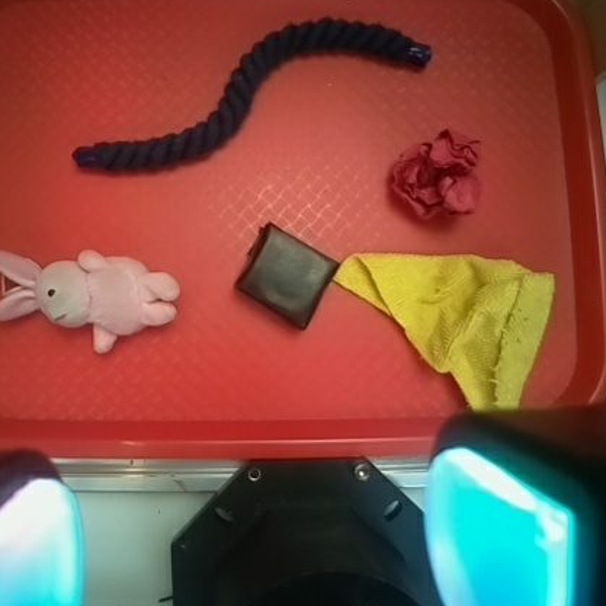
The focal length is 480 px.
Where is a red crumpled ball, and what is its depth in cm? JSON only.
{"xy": [438, 176], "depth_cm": 25.2}
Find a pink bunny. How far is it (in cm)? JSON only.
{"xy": [82, 292], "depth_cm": 24.1}
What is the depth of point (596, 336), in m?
0.26
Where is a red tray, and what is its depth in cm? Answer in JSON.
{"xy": [249, 416], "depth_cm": 26.4}
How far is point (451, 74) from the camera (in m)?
0.28
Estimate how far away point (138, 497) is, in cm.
26.4
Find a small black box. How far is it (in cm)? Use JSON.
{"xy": [288, 273], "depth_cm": 24.8}
